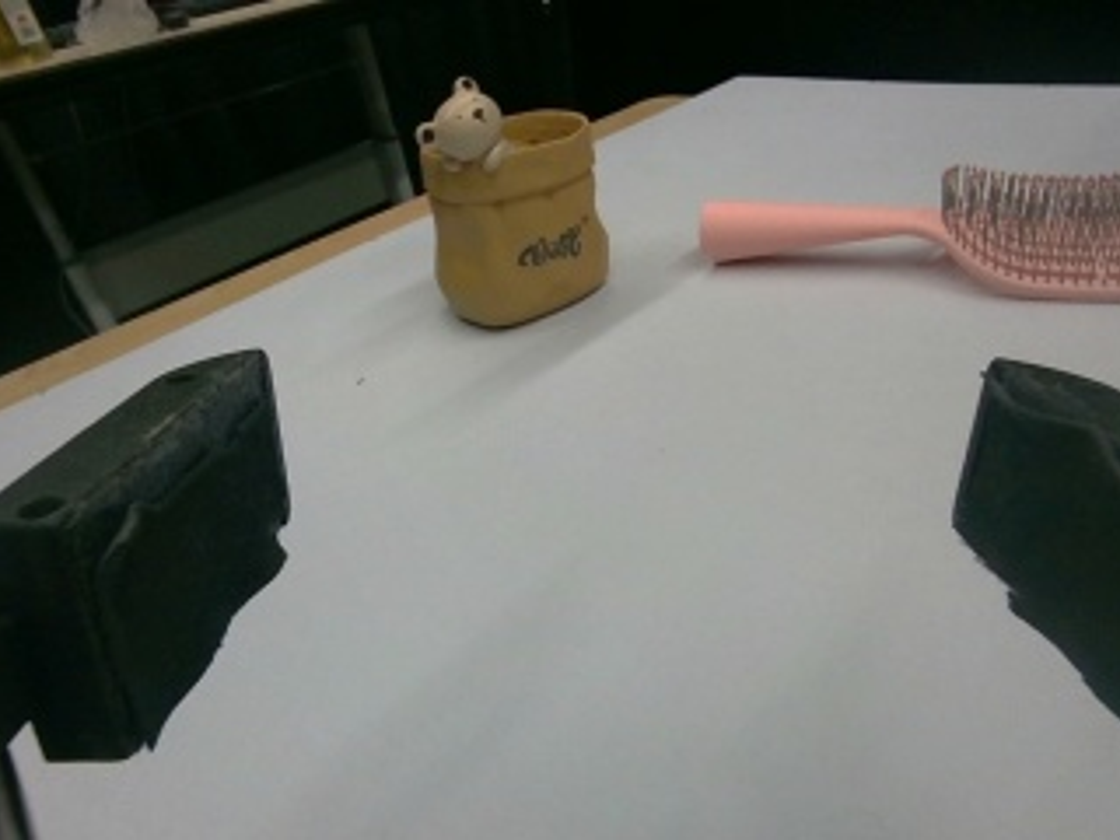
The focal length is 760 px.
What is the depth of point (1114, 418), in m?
0.076
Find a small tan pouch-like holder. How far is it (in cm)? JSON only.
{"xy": [523, 236], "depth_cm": 33.0}
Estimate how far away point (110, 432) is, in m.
0.076
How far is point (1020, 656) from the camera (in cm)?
18.1
